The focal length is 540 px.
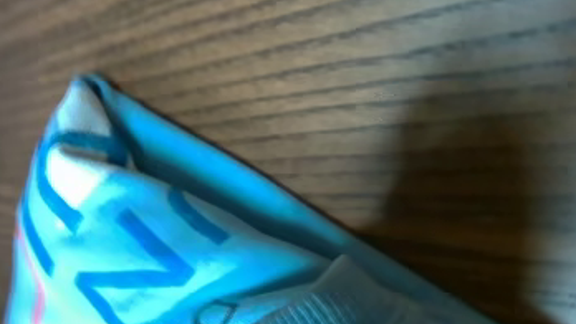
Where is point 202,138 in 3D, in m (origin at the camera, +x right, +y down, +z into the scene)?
(-0.031, -0.009, 0.209)

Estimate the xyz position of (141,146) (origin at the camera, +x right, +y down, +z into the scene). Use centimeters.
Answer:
(-5.6, -0.6, 21.6)

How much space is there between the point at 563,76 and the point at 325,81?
0.073 meters

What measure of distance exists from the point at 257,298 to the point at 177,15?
104mm

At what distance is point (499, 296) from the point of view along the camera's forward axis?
168 millimetres

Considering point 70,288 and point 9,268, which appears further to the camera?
point 9,268

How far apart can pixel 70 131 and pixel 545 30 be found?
15.8cm

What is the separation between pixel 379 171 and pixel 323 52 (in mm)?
43

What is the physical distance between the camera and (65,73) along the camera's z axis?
0.235 meters

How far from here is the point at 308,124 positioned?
18.4 centimetres

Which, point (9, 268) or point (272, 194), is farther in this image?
point (9, 268)

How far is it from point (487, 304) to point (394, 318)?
4.8 cm

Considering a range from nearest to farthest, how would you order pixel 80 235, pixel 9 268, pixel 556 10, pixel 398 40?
pixel 556 10, pixel 398 40, pixel 80 235, pixel 9 268

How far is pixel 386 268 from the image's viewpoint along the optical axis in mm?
179

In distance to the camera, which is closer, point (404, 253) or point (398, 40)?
point (398, 40)

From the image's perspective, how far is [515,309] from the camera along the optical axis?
166 mm

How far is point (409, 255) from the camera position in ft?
0.590

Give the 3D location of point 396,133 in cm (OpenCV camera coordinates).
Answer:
(3.5, -0.9, 16.9)

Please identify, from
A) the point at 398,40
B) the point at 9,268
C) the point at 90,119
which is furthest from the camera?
the point at 9,268

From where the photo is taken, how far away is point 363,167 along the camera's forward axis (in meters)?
0.178

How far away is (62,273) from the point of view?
0.600ft

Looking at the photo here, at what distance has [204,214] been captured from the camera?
17.8 cm

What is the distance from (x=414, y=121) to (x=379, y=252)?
0.159 feet
